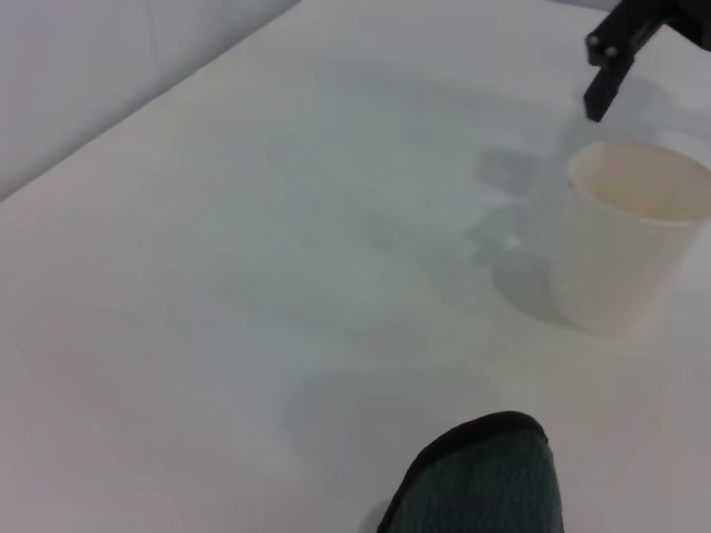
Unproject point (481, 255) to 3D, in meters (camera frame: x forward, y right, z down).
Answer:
(0.404, 0.080, -0.008)

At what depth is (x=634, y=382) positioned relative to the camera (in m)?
0.336

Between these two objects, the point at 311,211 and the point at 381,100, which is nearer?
the point at 311,211

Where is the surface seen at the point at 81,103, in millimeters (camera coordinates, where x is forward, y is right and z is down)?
(471, -184, -114)

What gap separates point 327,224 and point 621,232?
17.3 cm

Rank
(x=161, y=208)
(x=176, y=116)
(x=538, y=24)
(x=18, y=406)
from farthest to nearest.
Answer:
(x=538, y=24), (x=176, y=116), (x=161, y=208), (x=18, y=406)

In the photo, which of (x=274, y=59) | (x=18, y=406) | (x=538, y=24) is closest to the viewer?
(x=18, y=406)

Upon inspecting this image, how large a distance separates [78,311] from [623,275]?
0.272 m

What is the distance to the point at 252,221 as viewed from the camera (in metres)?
0.415

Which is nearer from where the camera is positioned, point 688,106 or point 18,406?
point 18,406

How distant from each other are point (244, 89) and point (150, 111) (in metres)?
0.081

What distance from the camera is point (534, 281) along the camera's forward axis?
39.0 cm

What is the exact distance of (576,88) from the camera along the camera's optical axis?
1.948ft

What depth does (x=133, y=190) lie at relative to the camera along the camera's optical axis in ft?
1.413

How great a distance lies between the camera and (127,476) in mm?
276

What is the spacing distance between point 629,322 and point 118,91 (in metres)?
0.382

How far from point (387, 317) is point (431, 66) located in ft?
1.088

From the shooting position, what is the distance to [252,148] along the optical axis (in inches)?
18.92

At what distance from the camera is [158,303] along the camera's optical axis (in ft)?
1.162

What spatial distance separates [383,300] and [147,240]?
0.466 feet

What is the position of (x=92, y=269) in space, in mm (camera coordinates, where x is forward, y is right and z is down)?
(371, -139, 0)

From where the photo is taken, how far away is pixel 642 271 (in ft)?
1.074

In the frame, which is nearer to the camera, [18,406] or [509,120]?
[18,406]
